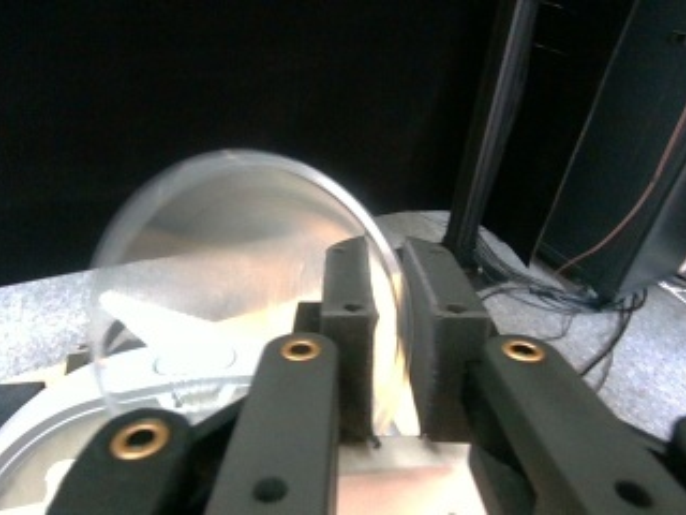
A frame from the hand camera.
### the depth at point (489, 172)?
About 1.55m from the camera.

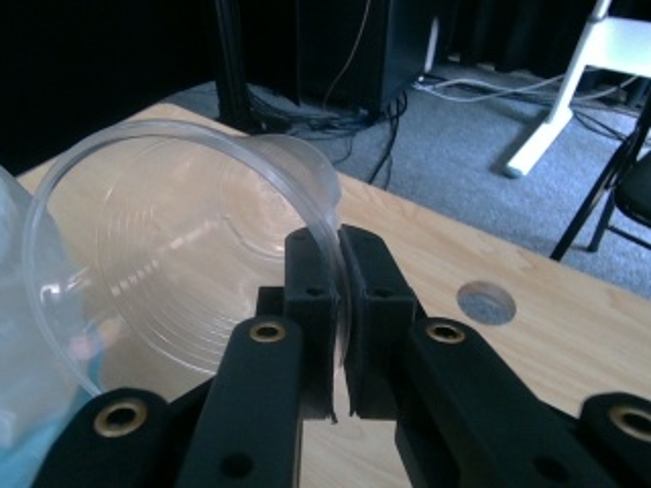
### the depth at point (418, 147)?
About 1.65m from the camera.

